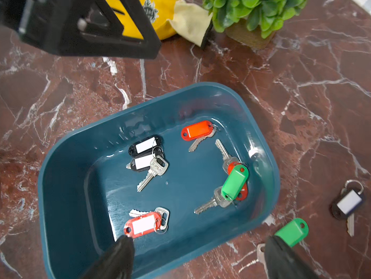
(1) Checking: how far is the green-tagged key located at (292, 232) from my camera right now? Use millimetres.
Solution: 214mm
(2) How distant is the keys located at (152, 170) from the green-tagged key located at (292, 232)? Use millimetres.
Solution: 198mm
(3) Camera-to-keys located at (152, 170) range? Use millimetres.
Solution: 256mm
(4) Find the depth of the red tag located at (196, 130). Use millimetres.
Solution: 266mm
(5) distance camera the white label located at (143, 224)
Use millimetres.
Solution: 232mm
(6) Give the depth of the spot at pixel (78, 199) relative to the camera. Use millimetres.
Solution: 241mm
